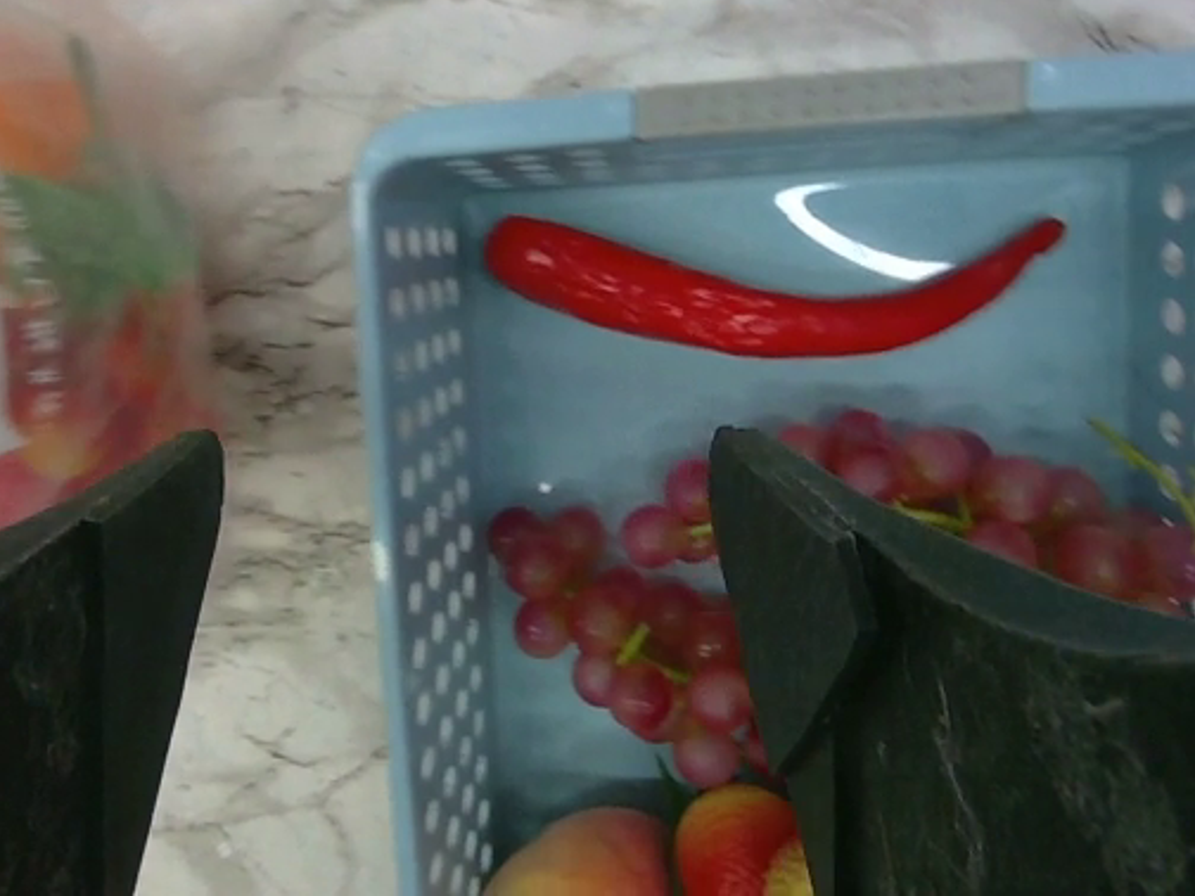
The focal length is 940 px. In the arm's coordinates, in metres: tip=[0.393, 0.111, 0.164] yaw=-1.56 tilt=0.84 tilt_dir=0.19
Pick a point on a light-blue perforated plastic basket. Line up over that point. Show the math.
Light-blue perforated plastic basket: pixel (494, 397)
Going straight down, the gripper lands at: (562, 363)
Offset right in the image ≈ -0.022 m
Offset up in the image ≈ -0.012 m
Image right, in the arm's axes = (cos(yaw), sin(yaw)) = (cos(-1.56), sin(-1.56)) = (0.011, -1.000)
Image up, in the arm's axes = (-sin(yaw), cos(yaw)) = (1.000, 0.011)
Move = offset right * image right + offset up * image up = -0.022 * (0.011, -1.000) + (-0.012) * (1.000, 0.011) = (-0.012, 0.022) m
Target = tip + move = (0.393, 0.111) + (-0.012, 0.022) = (0.381, 0.133) m
Length of the move = sqrt((-0.012)^2 + 0.022^2) = 0.025 m
Lined up before the move (within 0.02 m)? 0.025 >= 0.02, so no
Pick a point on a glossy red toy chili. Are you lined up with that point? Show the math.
Glossy red toy chili: pixel (579, 273)
Going straight down, the gripper lands at: (562, 363)
Offset right in the image ≈ 0.007 m
Offset up in the image ≈ 0.027 m
Image right, in the arm's axes = (cos(yaw), sin(yaw)) = (cos(-1.56), sin(-1.56)) = (0.011, -1.000)
Image up, in the arm's axes = (-sin(yaw), cos(yaw)) = (1.000, 0.011)
Move = offset right * image right + offset up * image up = 0.007 * (0.011, -1.000) + 0.027 * (1.000, 0.011) = (0.027, -0.007) m
Target = tip + move = (0.393, 0.111) + (0.027, -0.007) = (0.420, 0.104) m
Length of the move = sqrt(0.027^2 + (-0.007)^2) = 0.028 m
Lined up (within 0.02 m)? 0.028 >= 0.02, so no
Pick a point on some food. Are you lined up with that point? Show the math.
Food: pixel (593, 849)
Going straight down, the gripper lands at: (562, 363)
Offset right in the image ≈ 0.014 m
Offset up in the image ≈ -0.134 m
Image right, in the arm's axes = (cos(yaw), sin(yaw)) = (cos(-1.56), sin(-1.56)) = (0.011, -1.000)
Image up, in the arm's axes = (-sin(yaw), cos(yaw)) = (1.000, 0.011)
Move = offset right * image right + offset up * image up = 0.014 * (0.011, -1.000) + (-0.134) * (1.000, 0.011) = (-0.134, -0.015) m
Target = tip + move = (0.393, 0.111) + (-0.134, -0.015) = (0.259, 0.096) m
Length of the move = sqrt((-0.134)^2 + (-0.015)^2) = 0.135 m
Lined up (within 0.02 m)? 0.135 >= 0.02, so no
